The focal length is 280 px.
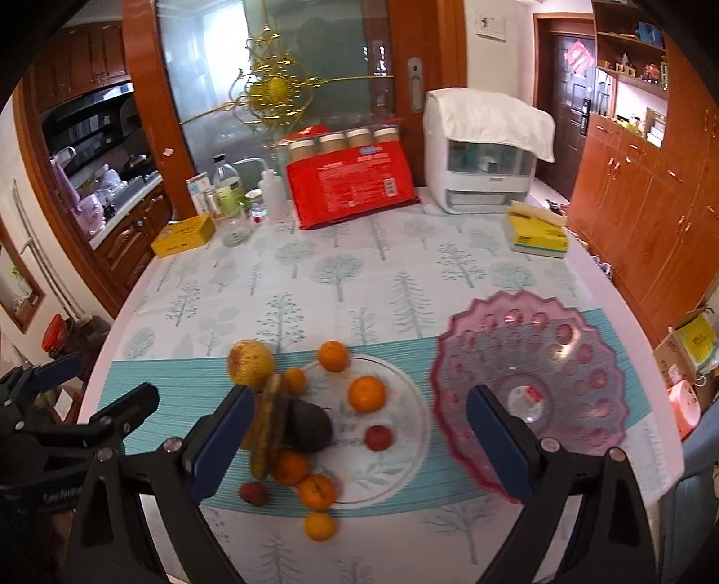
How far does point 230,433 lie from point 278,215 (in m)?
0.65

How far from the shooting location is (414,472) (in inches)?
10.48

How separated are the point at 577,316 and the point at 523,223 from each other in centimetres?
26.1

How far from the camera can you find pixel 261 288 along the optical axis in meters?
0.49

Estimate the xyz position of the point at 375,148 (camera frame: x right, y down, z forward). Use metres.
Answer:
(0.033, -0.359, 0.537)

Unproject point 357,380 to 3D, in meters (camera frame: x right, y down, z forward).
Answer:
(-0.004, 0.084, 0.319)

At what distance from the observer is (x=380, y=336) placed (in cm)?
39.6

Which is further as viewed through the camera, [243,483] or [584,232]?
[584,232]

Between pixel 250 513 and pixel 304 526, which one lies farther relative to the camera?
pixel 250 513

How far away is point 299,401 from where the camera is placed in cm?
29.2

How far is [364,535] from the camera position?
0.22 meters

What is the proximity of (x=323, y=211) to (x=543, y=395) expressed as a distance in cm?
53.9

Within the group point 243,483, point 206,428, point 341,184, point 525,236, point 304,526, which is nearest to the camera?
point 206,428

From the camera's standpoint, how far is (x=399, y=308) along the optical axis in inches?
16.84

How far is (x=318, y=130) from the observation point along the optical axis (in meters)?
0.53

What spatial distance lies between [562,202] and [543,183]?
471mm

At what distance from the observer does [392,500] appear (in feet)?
0.81
